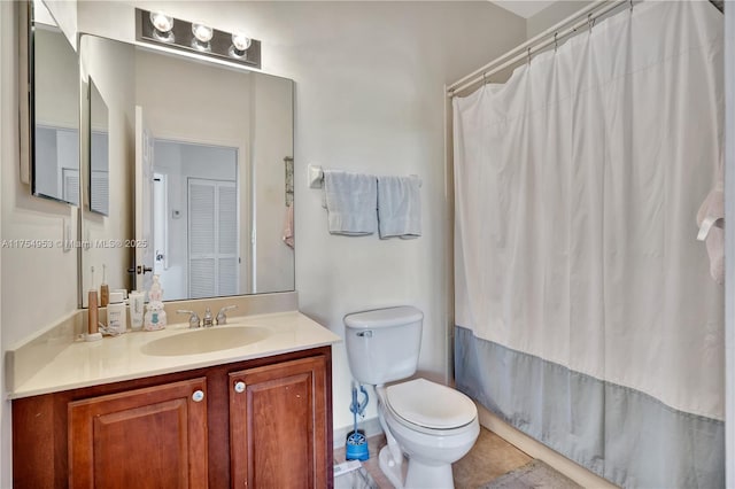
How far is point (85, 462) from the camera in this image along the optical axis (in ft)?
3.07

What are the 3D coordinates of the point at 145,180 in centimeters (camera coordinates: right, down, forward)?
(-94, -27, 149)

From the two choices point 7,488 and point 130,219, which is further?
point 130,219

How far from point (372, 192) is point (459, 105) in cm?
80

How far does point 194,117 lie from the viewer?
1.58m

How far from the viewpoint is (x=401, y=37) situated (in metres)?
2.08

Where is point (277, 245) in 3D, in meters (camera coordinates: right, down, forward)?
(-0.44, 0.00, 1.75)

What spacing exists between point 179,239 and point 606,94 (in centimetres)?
190

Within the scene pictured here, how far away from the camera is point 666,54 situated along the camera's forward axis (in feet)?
4.12

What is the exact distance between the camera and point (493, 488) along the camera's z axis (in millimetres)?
1628

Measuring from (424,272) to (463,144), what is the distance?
0.81m

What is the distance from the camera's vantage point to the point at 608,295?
4.74ft

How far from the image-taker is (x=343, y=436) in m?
1.92

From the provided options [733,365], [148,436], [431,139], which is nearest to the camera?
[733,365]

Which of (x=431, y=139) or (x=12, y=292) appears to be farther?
(x=431, y=139)

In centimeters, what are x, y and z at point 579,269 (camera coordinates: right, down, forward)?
(92, 11, 155)

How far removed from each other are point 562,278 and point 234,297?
1.50 metres

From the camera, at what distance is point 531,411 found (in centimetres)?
180

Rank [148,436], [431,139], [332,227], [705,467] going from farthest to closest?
[431,139] → [332,227] → [705,467] → [148,436]

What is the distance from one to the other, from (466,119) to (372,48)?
2.20 feet

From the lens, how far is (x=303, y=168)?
1.81 metres

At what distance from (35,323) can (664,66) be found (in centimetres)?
218

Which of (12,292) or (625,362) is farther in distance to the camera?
(625,362)
